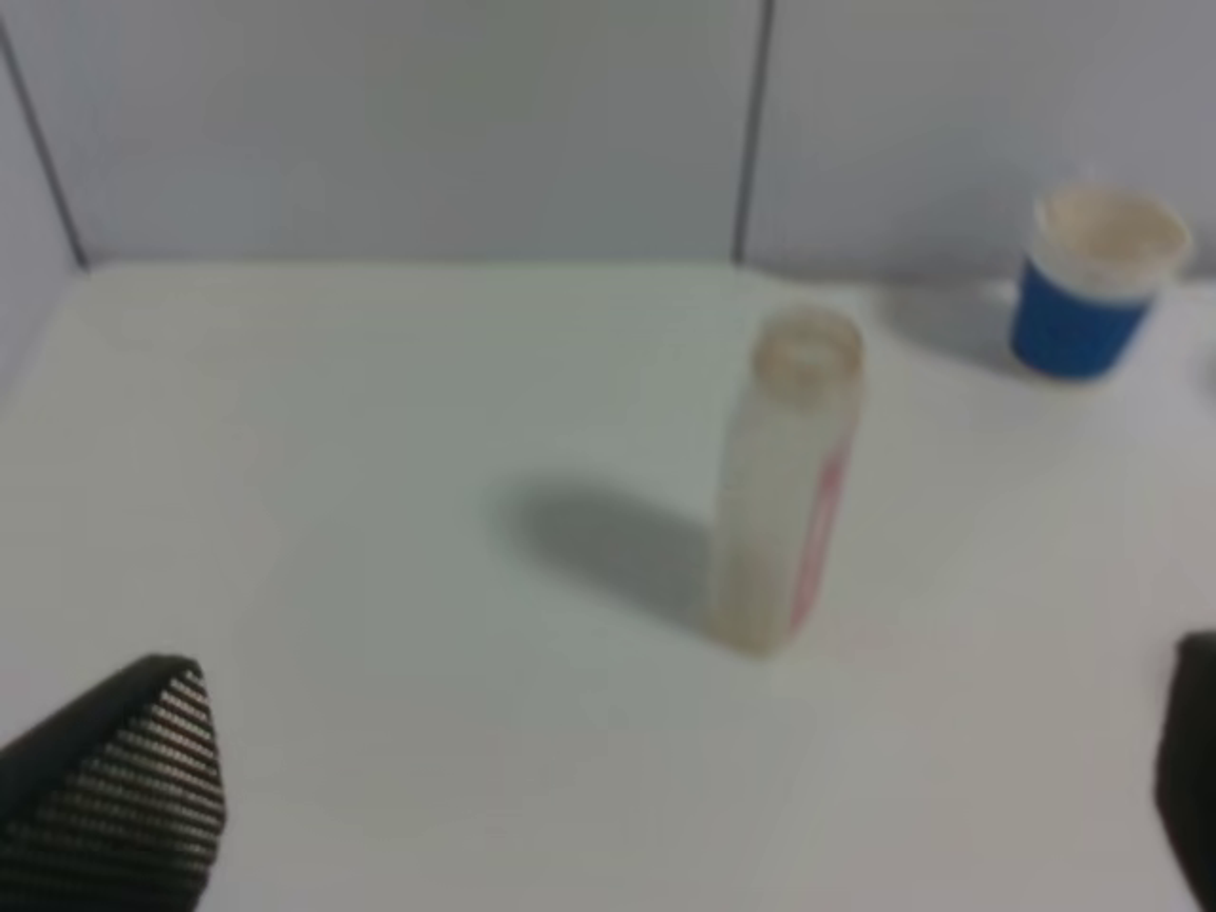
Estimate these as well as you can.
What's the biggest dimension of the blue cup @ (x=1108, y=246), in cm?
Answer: Around 9.0 centimeters long.
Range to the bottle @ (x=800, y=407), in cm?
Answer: Looks like 33.2 centimeters.
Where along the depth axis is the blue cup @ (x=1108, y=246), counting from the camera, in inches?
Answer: I'd estimate 20.9 inches.
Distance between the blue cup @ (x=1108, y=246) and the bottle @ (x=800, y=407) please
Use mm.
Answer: Around 275 millimeters, point to point.
